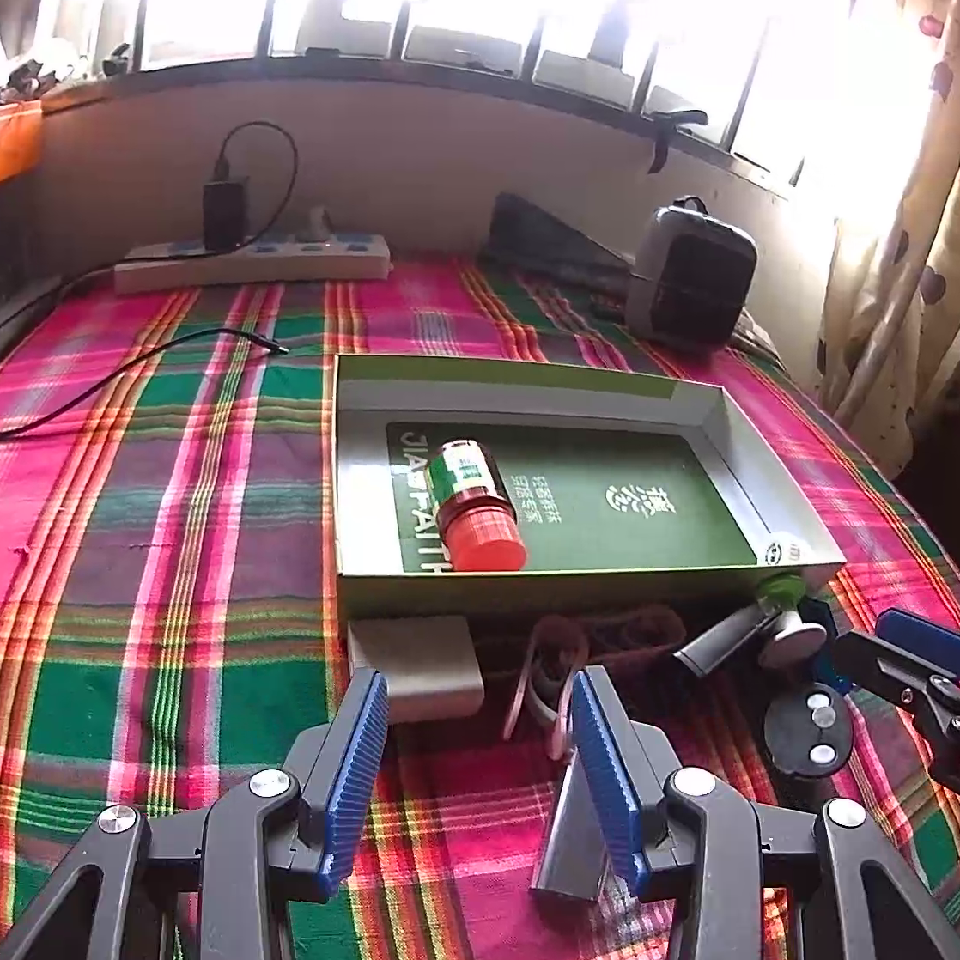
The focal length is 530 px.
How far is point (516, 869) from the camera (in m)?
0.138
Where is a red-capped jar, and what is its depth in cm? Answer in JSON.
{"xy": [473, 507], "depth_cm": 20.4}
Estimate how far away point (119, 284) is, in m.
0.349
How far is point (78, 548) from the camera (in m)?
0.181
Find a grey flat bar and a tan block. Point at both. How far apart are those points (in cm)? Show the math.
Grey flat bar: pixel (576, 838), depth ≈ 13.9 cm
Tan block: pixel (422, 662), depth ≈ 16.1 cm
Difference in the image plane ≈ 6.9 cm
Depth difference = 16.1 - 13.9 = 2.2 cm
Straight-line distance = √(difference in the image plane² + depth difference²) = √(6.9² + 2.2²) = 7.2 cm
